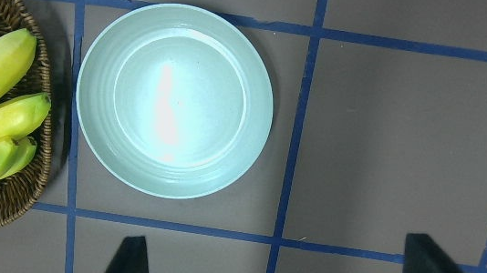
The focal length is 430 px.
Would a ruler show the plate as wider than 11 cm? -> yes
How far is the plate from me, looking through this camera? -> 44.4 cm
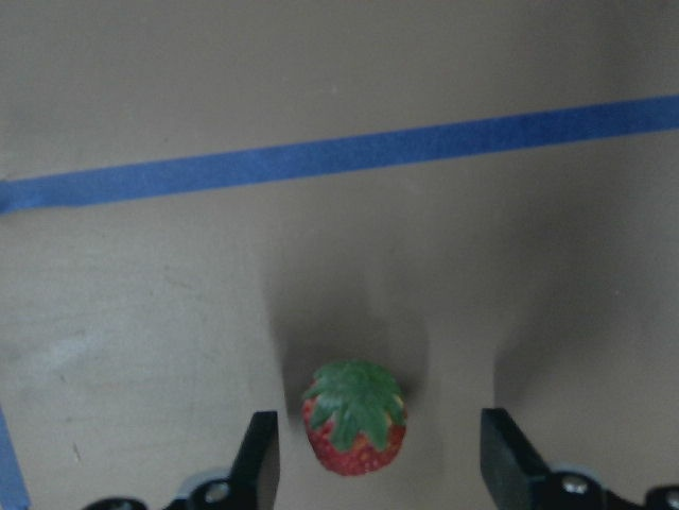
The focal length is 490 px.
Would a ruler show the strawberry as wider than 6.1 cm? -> no
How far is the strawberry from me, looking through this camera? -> 13.4 cm
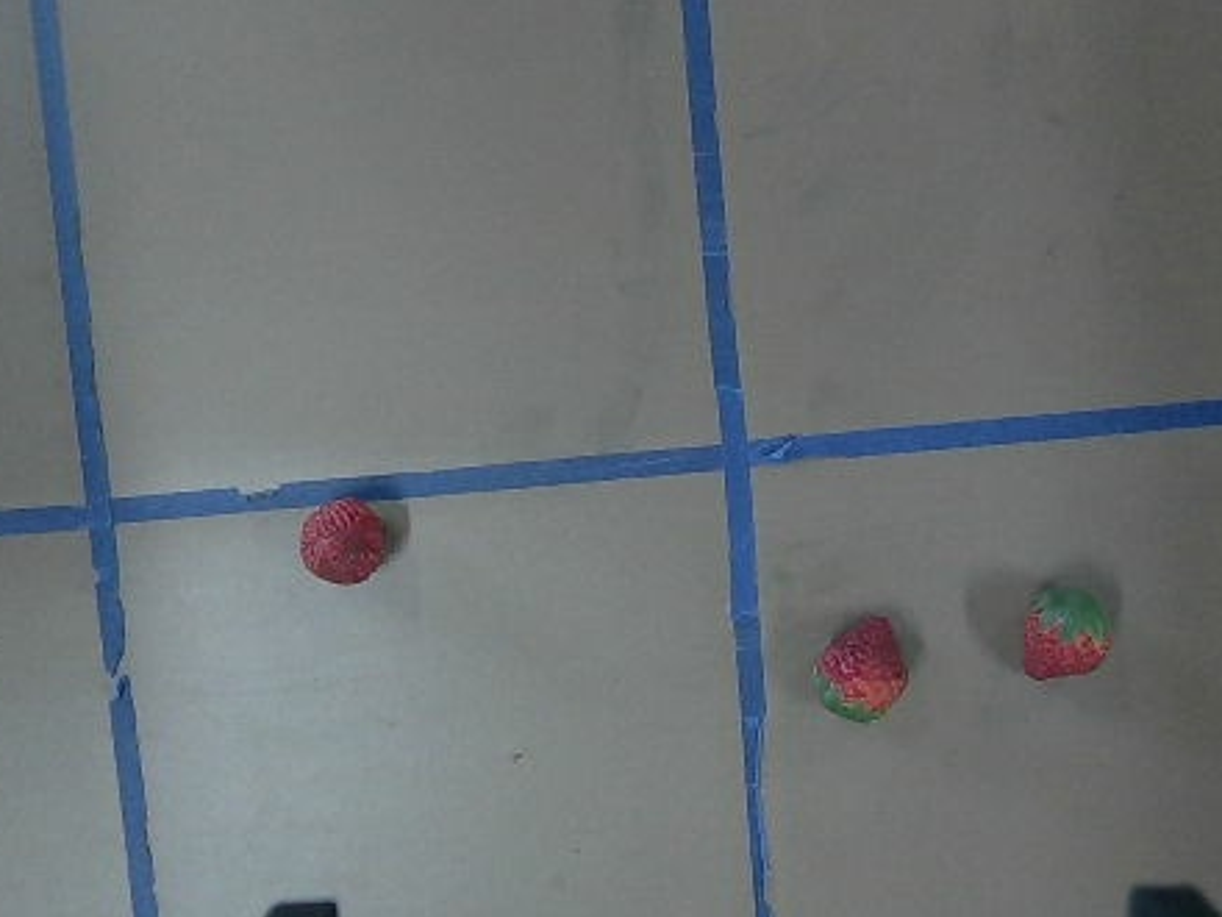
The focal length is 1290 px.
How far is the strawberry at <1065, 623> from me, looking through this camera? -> 46.8 cm
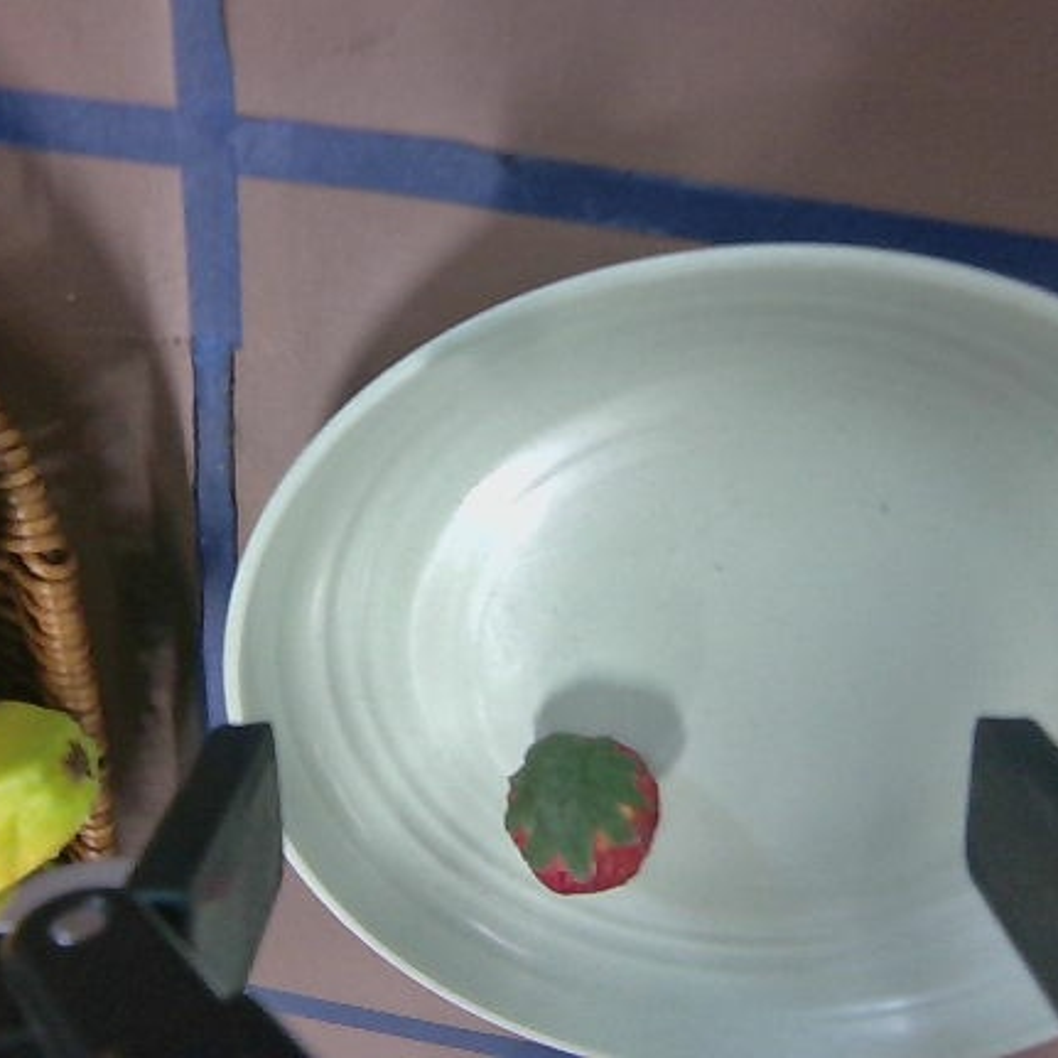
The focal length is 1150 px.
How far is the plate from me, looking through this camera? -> 20.5 cm
